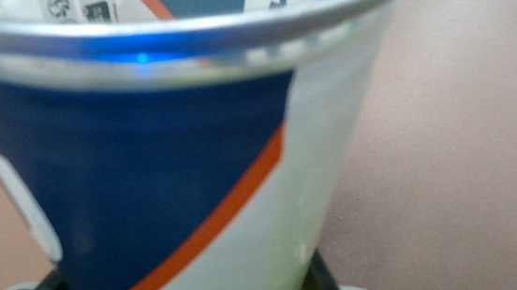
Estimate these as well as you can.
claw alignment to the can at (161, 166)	Left by 5 mm; up by 58 mm
